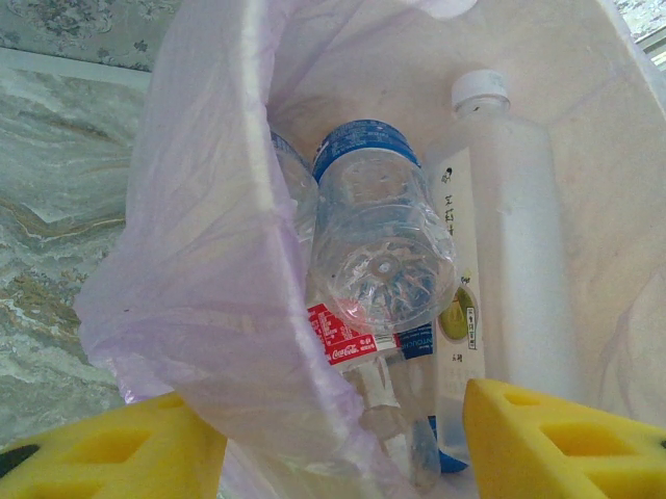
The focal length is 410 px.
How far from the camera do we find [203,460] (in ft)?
0.256

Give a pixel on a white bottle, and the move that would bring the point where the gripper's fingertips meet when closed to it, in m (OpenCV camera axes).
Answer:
[500,229], offset (0.076, -0.045, 0.102)

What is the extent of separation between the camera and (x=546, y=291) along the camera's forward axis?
0.632 ft

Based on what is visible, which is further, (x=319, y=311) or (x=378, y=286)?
(x=319, y=311)

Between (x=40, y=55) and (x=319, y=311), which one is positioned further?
(x=40, y=55)

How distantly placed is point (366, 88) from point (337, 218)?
0.350 ft

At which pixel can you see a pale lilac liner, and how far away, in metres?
(208, 270), 0.063 metres

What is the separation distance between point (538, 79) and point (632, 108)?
0.167ft

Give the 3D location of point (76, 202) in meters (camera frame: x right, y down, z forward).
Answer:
(-0.202, -0.037, 0.312)

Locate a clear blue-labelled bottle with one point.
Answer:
(380, 239)

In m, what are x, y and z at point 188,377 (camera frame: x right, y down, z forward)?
(-0.025, 0.021, 0.067)

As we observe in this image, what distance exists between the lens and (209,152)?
0.216 feet

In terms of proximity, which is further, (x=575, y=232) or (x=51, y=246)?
(x=51, y=246)

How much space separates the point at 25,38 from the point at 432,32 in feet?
1.056

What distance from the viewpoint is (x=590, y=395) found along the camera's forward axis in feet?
0.762

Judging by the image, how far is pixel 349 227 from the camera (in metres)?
0.172

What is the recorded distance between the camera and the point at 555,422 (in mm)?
69

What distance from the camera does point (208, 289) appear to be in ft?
0.209

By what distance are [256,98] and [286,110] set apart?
191 mm

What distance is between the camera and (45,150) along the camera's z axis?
30.9cm
